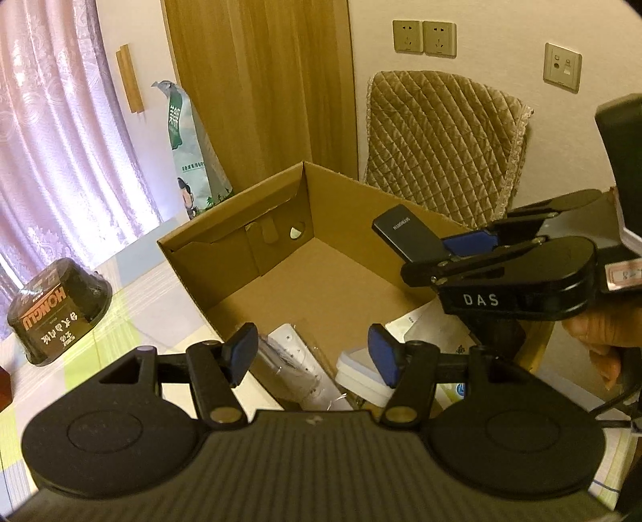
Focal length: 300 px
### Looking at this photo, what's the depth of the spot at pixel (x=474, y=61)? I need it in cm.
Around 49.0 cm.

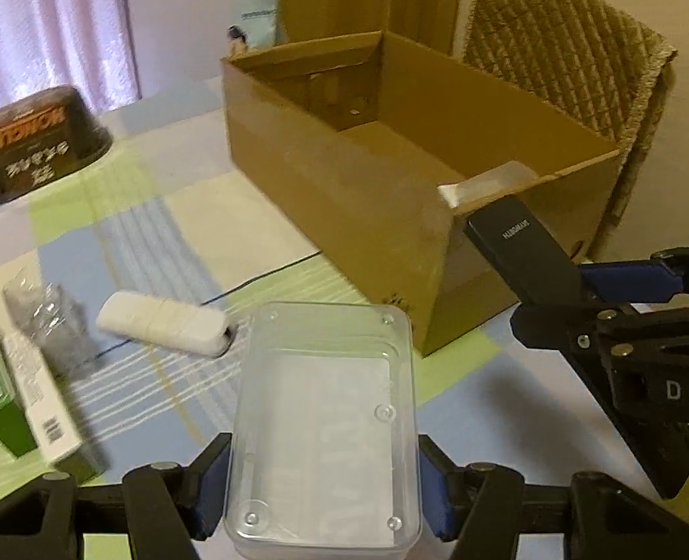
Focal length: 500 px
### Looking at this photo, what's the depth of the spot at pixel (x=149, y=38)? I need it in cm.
Around 117.0 cm.

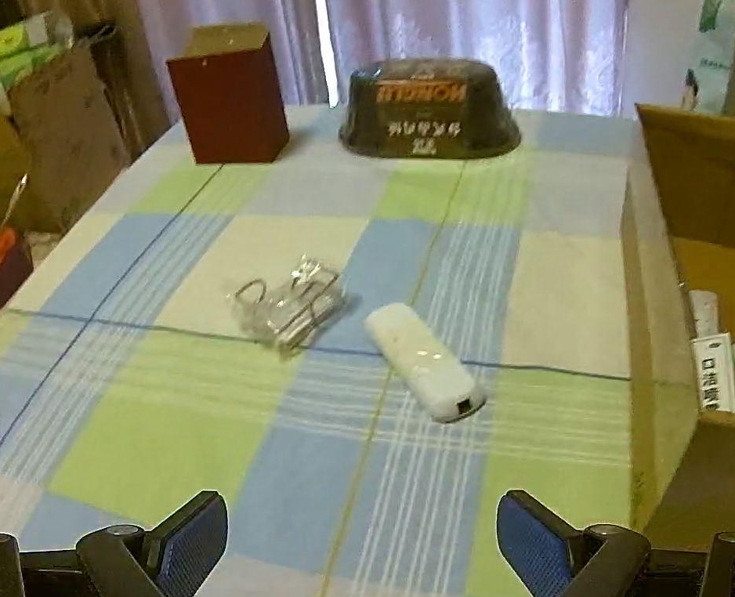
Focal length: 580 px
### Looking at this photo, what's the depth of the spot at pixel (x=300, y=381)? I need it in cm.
Around 41.3 cm.

